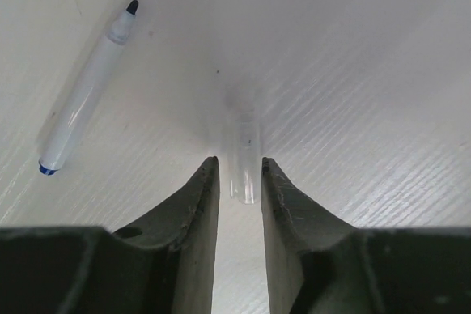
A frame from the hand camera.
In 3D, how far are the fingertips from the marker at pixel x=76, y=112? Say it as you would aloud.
three inches
